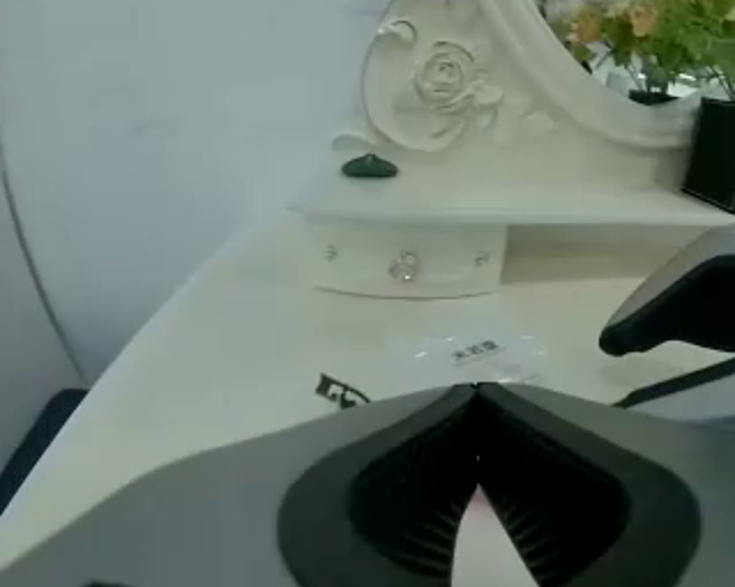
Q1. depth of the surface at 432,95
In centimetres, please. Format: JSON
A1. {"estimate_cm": 29.7}

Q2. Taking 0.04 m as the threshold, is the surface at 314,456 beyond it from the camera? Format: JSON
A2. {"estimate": true}

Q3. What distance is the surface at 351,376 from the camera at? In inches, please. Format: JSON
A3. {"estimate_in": 9.5}

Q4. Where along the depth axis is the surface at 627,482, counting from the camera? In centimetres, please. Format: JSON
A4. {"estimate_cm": 4.9}

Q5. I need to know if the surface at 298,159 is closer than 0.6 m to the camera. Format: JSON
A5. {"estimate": true}

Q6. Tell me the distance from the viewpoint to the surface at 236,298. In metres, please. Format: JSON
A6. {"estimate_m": 0.322}

